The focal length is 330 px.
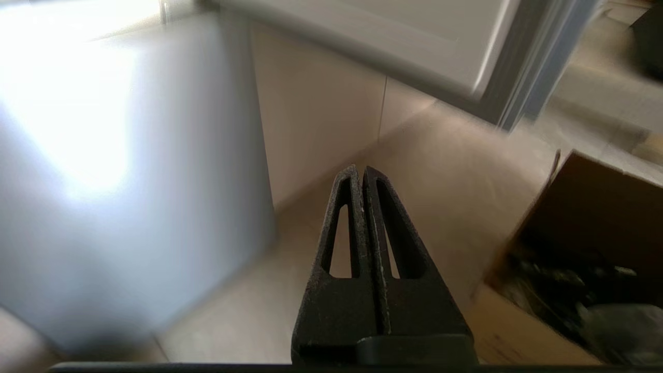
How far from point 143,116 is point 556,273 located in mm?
1092

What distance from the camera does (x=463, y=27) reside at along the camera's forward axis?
313mm

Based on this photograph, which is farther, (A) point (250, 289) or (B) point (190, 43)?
(A) point (250, 289)

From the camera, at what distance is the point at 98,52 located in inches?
21.52

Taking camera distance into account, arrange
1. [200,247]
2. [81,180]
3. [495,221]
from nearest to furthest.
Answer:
[81,180] < [200,247] < [495,221]

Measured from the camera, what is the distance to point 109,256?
0.69 meters

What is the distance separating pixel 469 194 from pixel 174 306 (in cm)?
114.8

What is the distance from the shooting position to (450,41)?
32.7cm

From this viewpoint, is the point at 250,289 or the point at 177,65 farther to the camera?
the point at 250,289

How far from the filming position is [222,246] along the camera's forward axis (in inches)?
36.19

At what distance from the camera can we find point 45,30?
0.51 m

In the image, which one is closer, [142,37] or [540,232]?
[142,37]

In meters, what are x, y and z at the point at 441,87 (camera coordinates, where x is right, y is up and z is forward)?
(0.118, 0.109, 0.359)

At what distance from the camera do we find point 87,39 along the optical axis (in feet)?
1.80

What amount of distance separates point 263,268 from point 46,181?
68.7 cm

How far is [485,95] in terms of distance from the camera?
1.085 feet

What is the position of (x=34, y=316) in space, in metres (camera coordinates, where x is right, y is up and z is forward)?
(-0.566, -0.245, 0.639)

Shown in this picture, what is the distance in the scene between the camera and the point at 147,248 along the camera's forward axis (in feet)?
2.45

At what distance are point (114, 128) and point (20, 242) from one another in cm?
24.1

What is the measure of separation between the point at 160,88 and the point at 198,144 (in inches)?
5.62

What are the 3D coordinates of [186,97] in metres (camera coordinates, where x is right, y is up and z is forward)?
(-0.281, 0.175, 0.647)

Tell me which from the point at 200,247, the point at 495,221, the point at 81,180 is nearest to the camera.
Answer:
the point at 81,180

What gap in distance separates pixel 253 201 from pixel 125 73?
45.1 centimetres
